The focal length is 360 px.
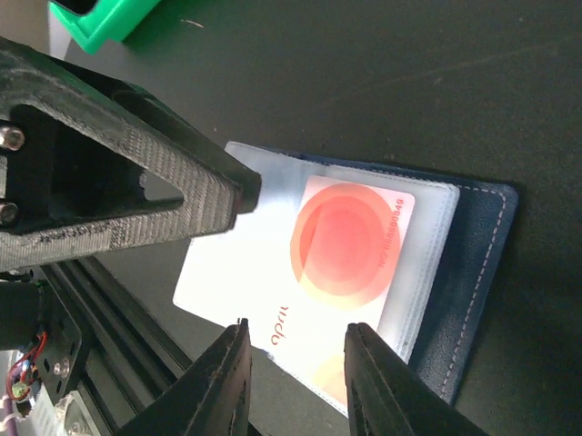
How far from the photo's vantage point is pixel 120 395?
0.830 feet

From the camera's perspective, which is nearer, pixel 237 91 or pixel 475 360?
pixel 475 360

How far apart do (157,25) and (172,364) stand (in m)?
0.298

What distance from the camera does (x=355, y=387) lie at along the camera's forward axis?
0.084 metres

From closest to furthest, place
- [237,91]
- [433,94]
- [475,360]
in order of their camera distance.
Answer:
[475,360] < [433,94] < [237,91]

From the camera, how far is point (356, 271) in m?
0.146

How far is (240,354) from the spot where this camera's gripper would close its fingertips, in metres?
0.020

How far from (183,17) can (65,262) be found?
265 millimetres

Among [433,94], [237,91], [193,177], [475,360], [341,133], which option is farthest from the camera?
[237,91]

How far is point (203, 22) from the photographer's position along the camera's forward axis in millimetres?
282

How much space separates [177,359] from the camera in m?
0.227

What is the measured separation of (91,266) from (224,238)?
0.194 metres

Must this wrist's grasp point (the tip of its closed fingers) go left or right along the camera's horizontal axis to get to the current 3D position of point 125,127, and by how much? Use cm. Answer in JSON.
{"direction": "left", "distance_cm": 4.8}

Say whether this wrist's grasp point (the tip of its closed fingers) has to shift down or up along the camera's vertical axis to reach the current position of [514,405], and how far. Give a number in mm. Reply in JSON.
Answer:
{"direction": "down", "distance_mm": 28}

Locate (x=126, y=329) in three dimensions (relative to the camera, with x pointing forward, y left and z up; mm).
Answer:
(271, 123, -85)

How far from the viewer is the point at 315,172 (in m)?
0.174

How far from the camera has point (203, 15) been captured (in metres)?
0.284

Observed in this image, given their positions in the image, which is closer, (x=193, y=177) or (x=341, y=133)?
(x=193, y=177)

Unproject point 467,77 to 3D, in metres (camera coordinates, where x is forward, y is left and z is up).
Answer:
(0.144, -0.074, 0.058)

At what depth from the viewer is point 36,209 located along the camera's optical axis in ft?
0.357

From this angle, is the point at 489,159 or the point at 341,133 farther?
the point at 341,133

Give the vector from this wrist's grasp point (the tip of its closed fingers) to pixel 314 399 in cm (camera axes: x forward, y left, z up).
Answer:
(6.5, -1.0, -4.9)

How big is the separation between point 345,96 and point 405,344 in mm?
121

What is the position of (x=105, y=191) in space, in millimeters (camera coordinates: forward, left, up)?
(154, 79, 12)

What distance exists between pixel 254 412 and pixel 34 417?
0.905 feet

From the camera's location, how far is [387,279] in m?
0.137

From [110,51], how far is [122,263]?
255 mm
